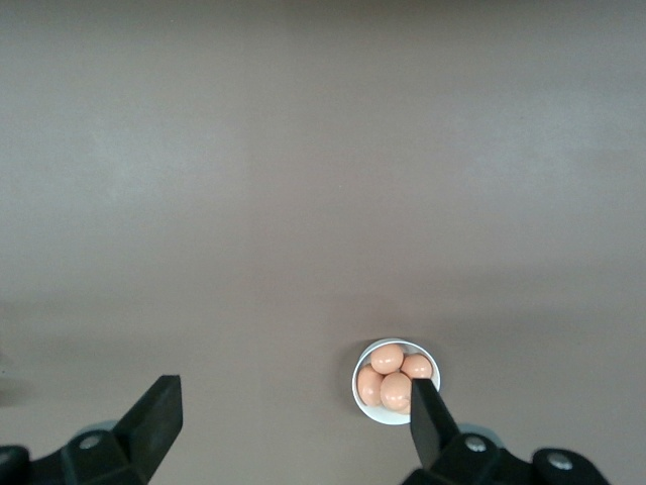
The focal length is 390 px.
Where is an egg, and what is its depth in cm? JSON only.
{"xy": [387, 358], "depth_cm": 51.3}
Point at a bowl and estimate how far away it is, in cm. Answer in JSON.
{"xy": [378, 413], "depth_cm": 52.5}
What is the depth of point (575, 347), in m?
0.565
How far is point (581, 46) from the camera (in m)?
0.524
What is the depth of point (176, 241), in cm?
54.2
